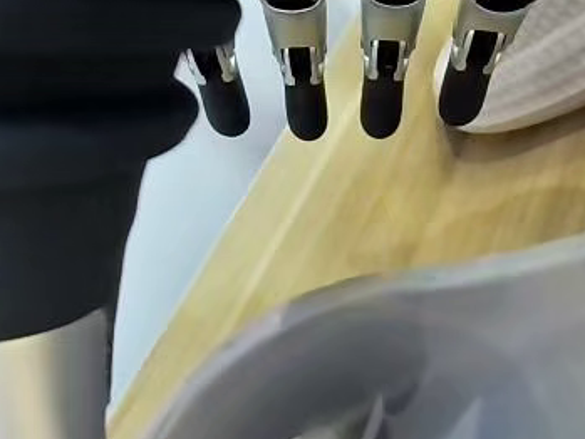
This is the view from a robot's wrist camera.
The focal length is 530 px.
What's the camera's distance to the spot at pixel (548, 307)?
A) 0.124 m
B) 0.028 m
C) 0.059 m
A
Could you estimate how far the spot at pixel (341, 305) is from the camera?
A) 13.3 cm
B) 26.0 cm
A
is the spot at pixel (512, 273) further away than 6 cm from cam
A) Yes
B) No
A
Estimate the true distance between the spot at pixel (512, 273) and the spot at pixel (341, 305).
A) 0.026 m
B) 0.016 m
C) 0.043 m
C
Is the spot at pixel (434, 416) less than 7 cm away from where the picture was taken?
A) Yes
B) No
B
